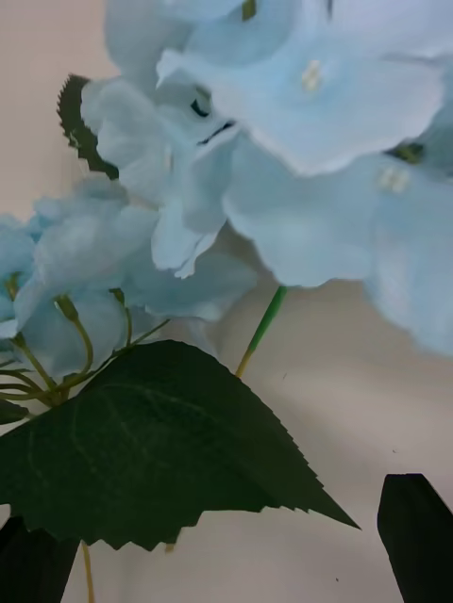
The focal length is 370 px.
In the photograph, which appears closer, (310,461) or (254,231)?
(254,231)

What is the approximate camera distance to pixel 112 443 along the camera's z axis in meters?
0.087

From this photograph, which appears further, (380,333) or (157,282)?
(380,333)

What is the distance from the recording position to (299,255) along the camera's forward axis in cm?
6.4

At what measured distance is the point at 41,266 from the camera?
0.315 ft

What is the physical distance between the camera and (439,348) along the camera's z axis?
66mm

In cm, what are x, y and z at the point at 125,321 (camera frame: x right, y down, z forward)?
(-3.4, 0.7, 13.2)

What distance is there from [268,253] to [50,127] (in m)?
0.195

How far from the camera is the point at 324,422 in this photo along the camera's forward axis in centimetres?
17.7

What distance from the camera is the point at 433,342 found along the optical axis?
0.216ft

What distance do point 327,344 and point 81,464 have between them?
12.3 centimetres

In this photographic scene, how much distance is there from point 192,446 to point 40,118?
20.5 centimetres

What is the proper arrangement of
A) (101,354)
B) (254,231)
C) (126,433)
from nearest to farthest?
(254,231) → (126,433) → (101,354)

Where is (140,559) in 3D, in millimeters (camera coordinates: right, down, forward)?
(-48, 150, 214)

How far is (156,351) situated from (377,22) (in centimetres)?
10.8

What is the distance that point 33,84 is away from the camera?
20.4 centimetres

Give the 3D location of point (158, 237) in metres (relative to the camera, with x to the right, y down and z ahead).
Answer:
(-0.017, -0.017, 0.099)

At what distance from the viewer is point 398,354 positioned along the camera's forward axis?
0.166m

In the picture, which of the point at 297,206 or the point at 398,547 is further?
the point at 398,547

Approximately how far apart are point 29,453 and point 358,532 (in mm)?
164

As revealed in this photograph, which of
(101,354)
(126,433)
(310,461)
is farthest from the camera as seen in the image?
(310,461)

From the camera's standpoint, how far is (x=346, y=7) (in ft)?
0.214

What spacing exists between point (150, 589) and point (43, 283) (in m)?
0.209
